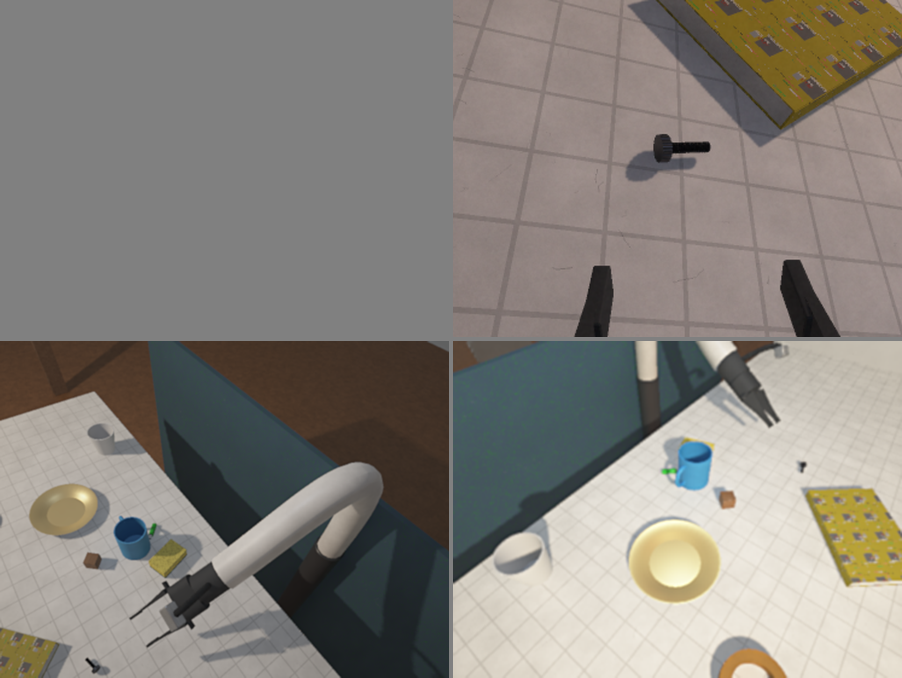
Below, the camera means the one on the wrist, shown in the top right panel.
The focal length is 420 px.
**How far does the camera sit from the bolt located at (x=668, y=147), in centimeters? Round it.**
28 cm

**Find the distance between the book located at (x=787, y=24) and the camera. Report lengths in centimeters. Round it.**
39 cm

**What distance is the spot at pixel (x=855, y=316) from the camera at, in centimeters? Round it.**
28 cm

